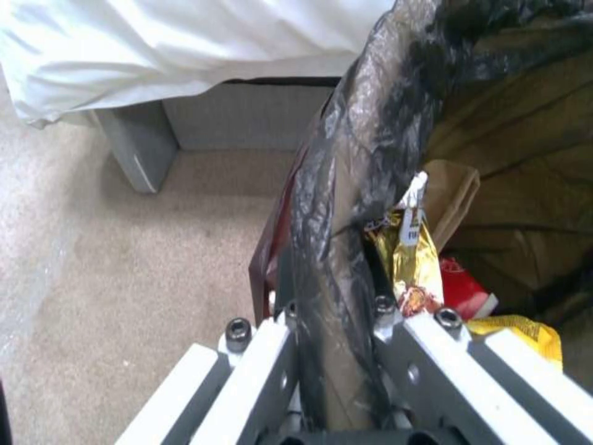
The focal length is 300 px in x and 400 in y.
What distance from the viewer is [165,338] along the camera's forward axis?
1.632 feet

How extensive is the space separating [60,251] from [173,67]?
387mm

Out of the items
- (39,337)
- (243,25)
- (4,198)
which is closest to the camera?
(243,25)

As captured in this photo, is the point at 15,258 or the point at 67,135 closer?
the point at 15,258

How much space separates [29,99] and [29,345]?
0.305m

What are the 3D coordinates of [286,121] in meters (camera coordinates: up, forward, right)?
(0.157, 0.612, -0.017)

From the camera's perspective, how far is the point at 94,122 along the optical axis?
630 mm

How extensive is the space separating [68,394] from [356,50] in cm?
57.5

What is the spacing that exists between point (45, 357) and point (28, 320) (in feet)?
0.238

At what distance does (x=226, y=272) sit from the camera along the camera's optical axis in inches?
21.57

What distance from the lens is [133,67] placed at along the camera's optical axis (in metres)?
0.429

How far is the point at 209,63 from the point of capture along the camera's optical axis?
0.420m

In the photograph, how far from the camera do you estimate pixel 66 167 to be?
2.231ft

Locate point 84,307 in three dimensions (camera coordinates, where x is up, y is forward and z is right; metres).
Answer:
(-0.112, 0.528, -0.375)

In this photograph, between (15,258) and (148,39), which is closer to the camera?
(148,39)

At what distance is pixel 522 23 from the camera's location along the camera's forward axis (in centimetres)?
13.8

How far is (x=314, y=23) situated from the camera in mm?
367

